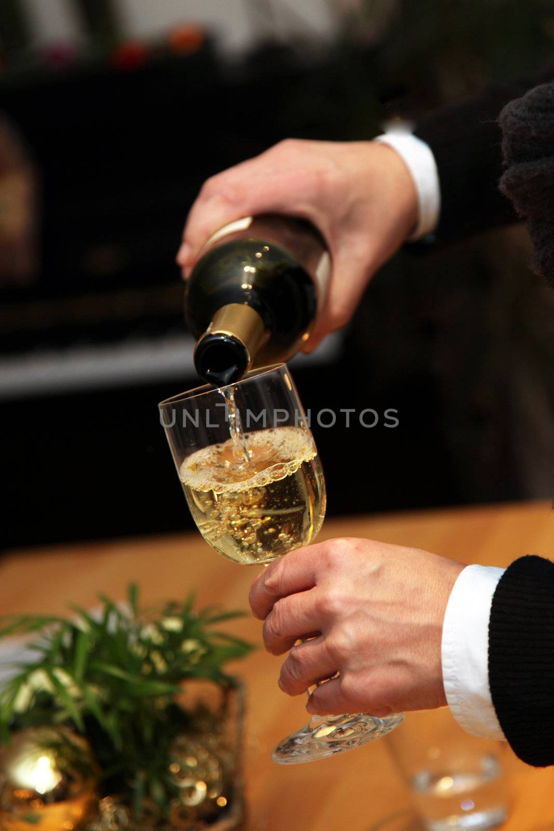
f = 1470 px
Is the white shirt cuff at x=470, y=652 nearer the camera than the wine bottle at x=255, y=295 is? Yes or no? -> Yes
How far is the wine glass at x=259, y=504 from me, looking through this camera? In centimeters, please. Digits only. -> 72.5
How far are the glass foot at x=333, y=736 and the white shirt cuff at x=470, y=652 from each other? In centimeters, please. Digits only. -> 10.3
Is the distance from the camera to the point at x=232, y=259 smaller than the distance from the camera to the point at x=295, y=638? Yes or no? -> No
What is the depth value of the glass foot at x=333, y=736? In centimeters, please. Digits only. -> 71.5
From the camera's point of view, is the point at x=494, y=645 or the point at x=379, y=186 farther away? -> point at x=379, y=186
